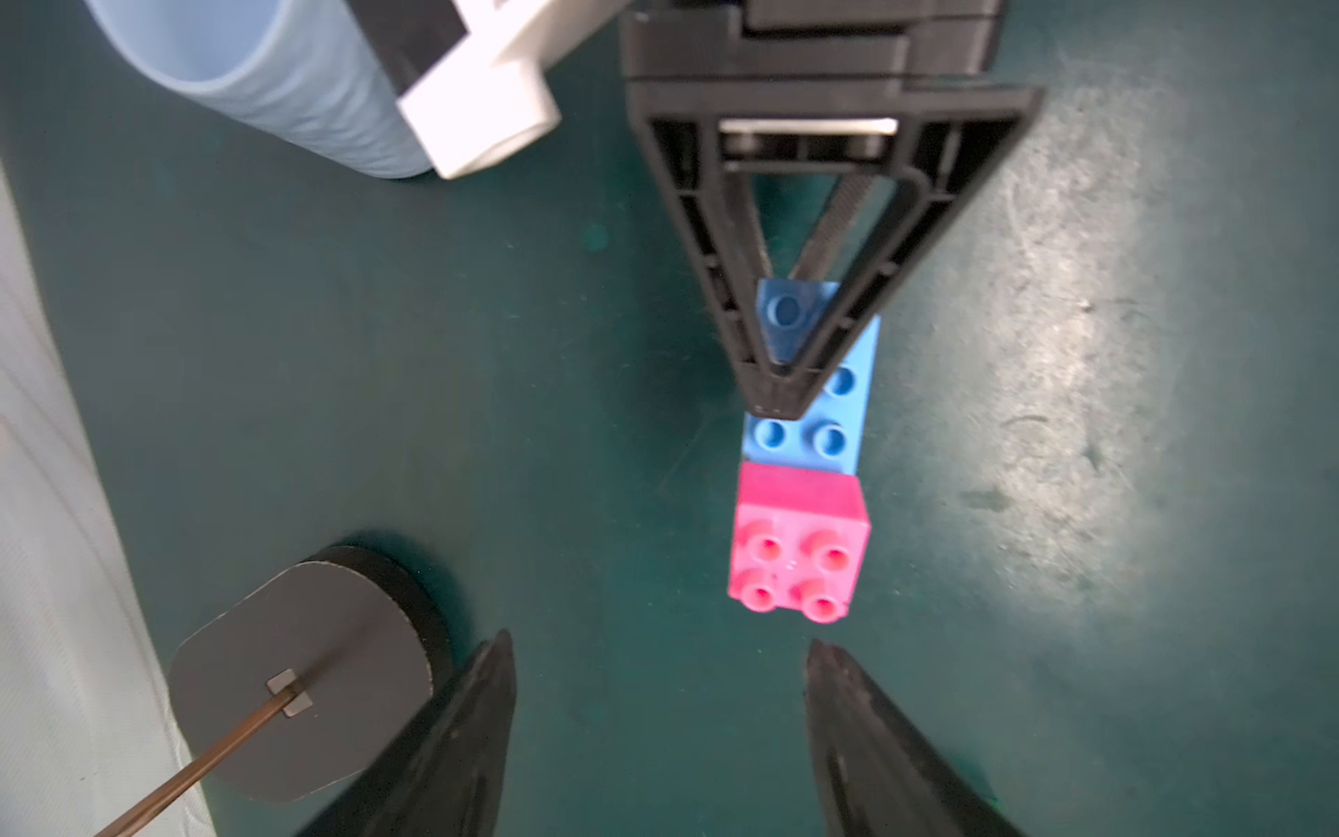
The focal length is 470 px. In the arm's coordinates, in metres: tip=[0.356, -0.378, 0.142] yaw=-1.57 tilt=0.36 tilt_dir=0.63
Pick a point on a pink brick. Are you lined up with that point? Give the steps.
Pink brick: at (796, 559)
Where the gripper would land: (724, 470)
Gap right in the image: about 0.027 m
Gap up in the image: about 0.011 m (as if seen from straight overhead; perspective puts the point's pixel below the landing spot)
Image right, in the arm's axes = (cos(yaw), sin(yaw)) = (cos(-1.57), sin(-1.57)) = (0.001, -1.000)
Image up, in the arm's axes = (-sin(yaw), cos(yaw)) = (1.000, 0.001)
Move = gap right * image right + gap up * image up = 0.027 * (0.001, -1.000) + 0.011 * (1.000, 0.001) = (0.011, -0.027) m
New position = tip + move = (0.356, -0.378) + (0.011, -0.027) = (0.367, -0.405) m
Length of the move = sqrt(0.011^2 + (-0.027)^2) = 0.029 m
Lined up (within 0.02 m)? 0.029 >= 0.02, so no
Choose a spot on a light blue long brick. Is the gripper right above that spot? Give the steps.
Light blue long brick: at (803, 434)
Where the gripper would land: (724, 470)
Gap right in the image: about 0.028 m
Gap up in the image: about 0.037 m
Image right, in the arm's axes = (cos(yaw), sin(yaw)) = (cos(-1.57), sin(-1.57)) = (0.001, -1.000)
Image up, in the arm's axes = (-sin(yaw), cos(yaw)) = (1.000, 0.001)
Move = gap right * image right + gap up * image up = 0.028 * (0.001, -1.000) + 0.037 * (1.000, 0.001) = (0.037, -0.028) m
New position = tip + move = (0.356, -0.378) + (0.037, -0.028) = (0.393, -0.406) m
Length of the move = sqrt(0.037^2 + (-0.028)^2) = 0.046 m
Lined up (within 0.02 m)? 0.046 >= 0.02, so no
